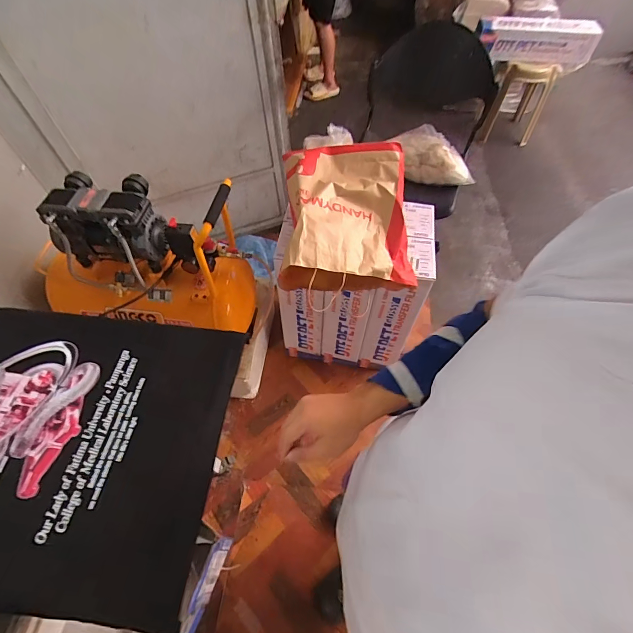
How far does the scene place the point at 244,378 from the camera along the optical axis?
52.10 inches

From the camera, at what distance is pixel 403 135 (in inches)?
53.89

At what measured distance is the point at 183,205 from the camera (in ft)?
5.21

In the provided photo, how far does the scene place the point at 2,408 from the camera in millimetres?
552

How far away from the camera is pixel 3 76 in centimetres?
106.2

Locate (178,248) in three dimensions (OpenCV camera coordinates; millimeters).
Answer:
(-403, -199, 1053)

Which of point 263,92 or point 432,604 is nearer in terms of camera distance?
point 432,604

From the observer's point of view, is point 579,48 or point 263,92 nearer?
point 263,92

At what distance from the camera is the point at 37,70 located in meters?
1.09

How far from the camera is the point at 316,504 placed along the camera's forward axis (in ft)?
4.27

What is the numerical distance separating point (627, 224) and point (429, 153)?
130.3cm

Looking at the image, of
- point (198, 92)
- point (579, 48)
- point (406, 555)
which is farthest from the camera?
point (579, 48)

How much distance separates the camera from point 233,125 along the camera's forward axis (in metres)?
1.48

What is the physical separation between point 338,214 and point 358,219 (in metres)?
0.06

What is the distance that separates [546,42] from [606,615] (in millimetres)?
2799

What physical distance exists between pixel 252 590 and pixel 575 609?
1317 millimetres

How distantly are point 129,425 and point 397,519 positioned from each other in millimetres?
406

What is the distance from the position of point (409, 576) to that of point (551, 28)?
2.79 m

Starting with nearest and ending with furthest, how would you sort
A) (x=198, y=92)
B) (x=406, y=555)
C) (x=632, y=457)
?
1. (x=632, y=457)
2. (x=406, y=555)
3. (x=198, y=92)

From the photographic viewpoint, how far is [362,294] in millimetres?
1106

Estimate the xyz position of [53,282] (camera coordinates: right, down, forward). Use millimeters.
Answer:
(-879, -113, 1203)

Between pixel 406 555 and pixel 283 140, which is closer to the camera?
pixel 406 555

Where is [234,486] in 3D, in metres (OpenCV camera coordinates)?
(-0.302, 0.627, 1.323)
